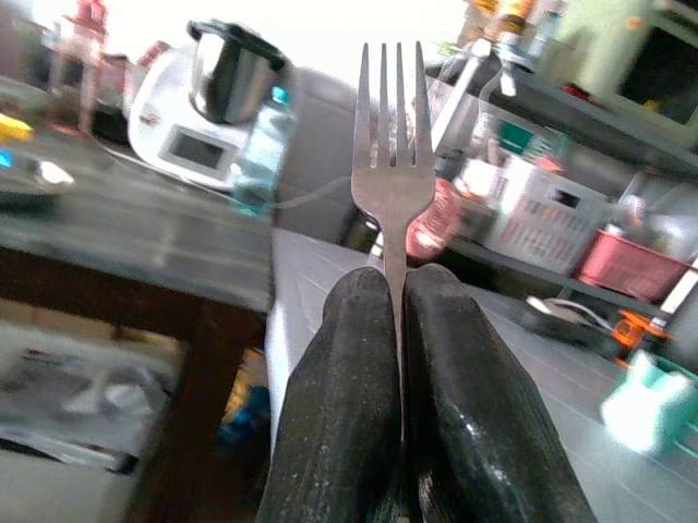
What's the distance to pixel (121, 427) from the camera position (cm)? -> 83.0cm
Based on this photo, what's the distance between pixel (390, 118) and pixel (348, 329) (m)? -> 0.080m
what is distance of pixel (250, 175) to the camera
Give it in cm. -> 78.9cm
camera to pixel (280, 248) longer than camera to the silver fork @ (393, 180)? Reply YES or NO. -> YES
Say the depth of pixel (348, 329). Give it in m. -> 0.070m
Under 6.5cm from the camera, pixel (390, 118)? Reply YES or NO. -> NO
